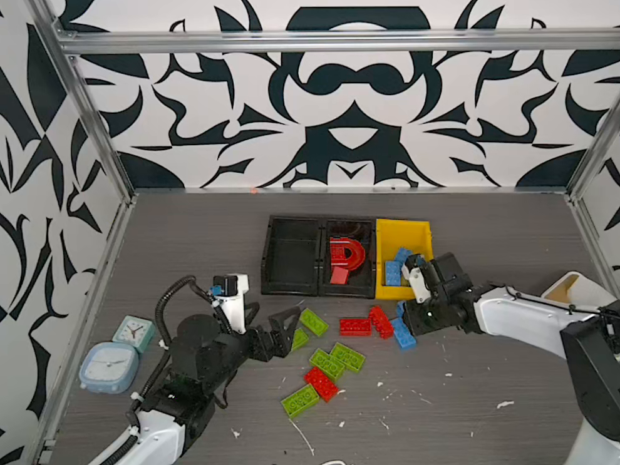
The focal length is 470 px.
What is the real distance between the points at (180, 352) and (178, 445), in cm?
11.3
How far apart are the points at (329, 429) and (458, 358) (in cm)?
29.3
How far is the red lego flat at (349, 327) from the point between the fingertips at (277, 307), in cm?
20.9
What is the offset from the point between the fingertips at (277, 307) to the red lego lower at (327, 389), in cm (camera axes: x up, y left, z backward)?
-16.1, -8.7, -5.8
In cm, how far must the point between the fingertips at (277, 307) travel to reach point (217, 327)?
19.1
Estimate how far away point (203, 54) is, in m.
1.002
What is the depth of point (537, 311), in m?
0.602
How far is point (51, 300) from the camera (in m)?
0.963
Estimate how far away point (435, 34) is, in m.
0.960
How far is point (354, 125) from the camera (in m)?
1.118
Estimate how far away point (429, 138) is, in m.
1.174
